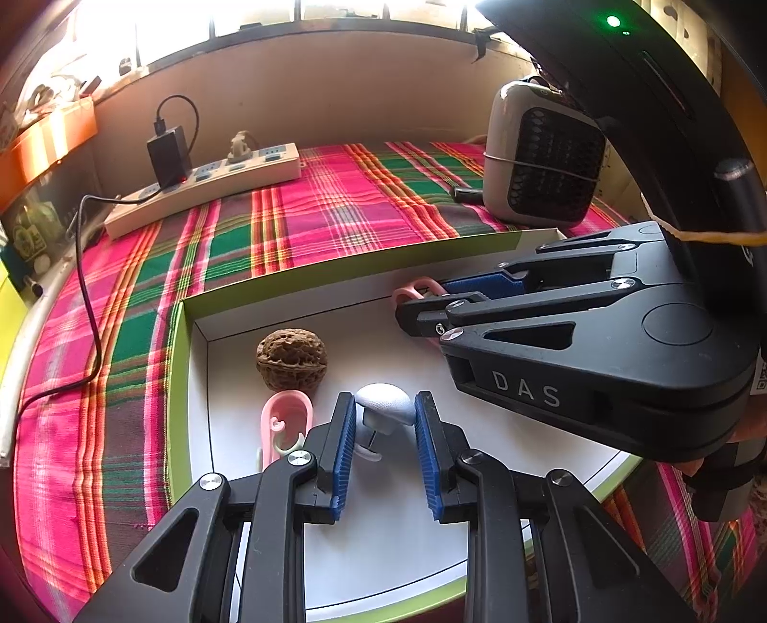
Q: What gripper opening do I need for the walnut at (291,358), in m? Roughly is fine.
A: 0.03 metres
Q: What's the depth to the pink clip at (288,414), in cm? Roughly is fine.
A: 11 centimetres
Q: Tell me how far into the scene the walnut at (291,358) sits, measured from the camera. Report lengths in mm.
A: 116 millimetres
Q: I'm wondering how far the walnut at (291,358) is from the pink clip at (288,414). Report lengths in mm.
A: 23 millimetres
